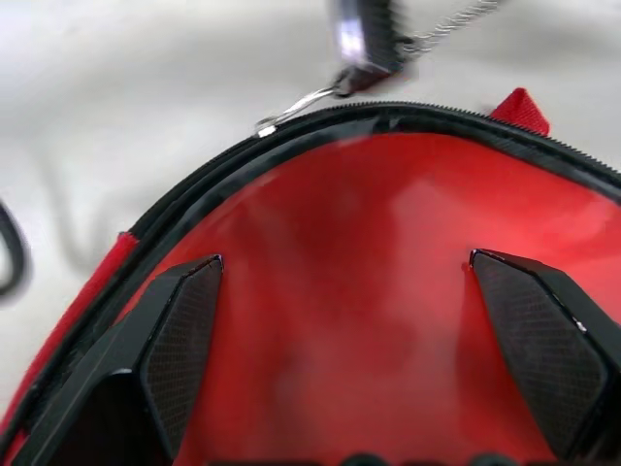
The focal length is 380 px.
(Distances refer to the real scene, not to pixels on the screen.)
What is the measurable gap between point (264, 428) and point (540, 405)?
0.06m

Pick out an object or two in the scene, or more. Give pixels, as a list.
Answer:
- slider (363,40)
- chain (457,20)

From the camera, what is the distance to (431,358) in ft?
0.30

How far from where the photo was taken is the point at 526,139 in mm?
123

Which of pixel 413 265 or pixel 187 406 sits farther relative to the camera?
pixel 413 265

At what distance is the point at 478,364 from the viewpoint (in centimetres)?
9.2

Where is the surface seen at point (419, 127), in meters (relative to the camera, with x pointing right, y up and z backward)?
(0.037, 0.034, -0.122)

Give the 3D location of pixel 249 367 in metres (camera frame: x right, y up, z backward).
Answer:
(-0.013, -0.032, -0.091)

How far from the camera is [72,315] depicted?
0.10m

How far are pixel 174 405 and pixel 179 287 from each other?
2.1cm

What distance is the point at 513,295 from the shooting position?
81 millimetres

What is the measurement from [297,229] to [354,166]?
0.089 feet

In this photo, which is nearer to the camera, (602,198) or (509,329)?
(509,329)

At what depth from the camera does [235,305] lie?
97 mm

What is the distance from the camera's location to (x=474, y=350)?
94 millimetres

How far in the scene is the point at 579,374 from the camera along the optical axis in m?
0.06

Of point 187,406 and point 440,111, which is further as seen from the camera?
point 440,111
